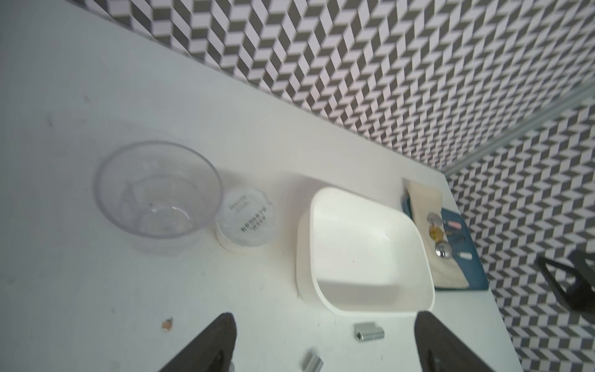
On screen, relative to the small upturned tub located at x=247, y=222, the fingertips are lower.
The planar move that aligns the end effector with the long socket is 9cm to the right and 23cm down.
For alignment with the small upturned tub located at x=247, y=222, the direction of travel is left.
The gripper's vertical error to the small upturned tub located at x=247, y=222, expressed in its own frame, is 5cm down.
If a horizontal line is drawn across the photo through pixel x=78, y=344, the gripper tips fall above it.
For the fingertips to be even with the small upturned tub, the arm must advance 14cm.
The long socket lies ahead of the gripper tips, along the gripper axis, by 13cm.
